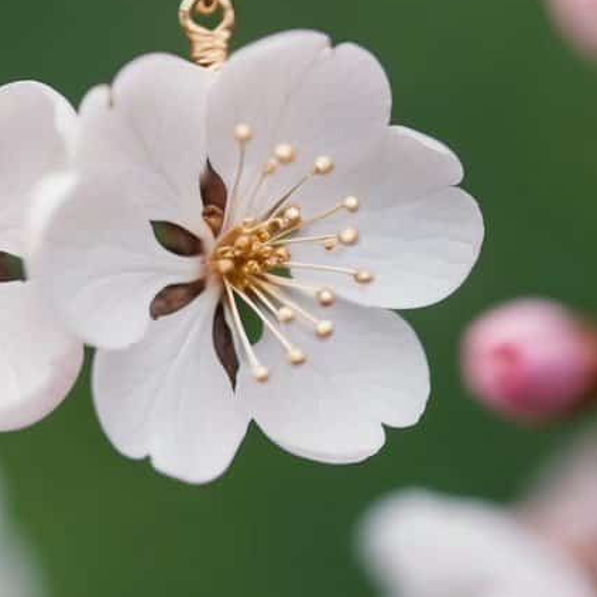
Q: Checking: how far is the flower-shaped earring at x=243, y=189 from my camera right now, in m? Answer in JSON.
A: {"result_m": 0.176}
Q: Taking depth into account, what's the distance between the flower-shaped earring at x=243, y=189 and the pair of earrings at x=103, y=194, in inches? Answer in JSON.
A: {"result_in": 0.5}
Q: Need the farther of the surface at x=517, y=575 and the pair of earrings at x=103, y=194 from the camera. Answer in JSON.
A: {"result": "surface at x=517, y=575"}
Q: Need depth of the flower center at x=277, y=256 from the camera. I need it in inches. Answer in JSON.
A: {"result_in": 7.0}
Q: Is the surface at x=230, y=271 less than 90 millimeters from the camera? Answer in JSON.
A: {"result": false}
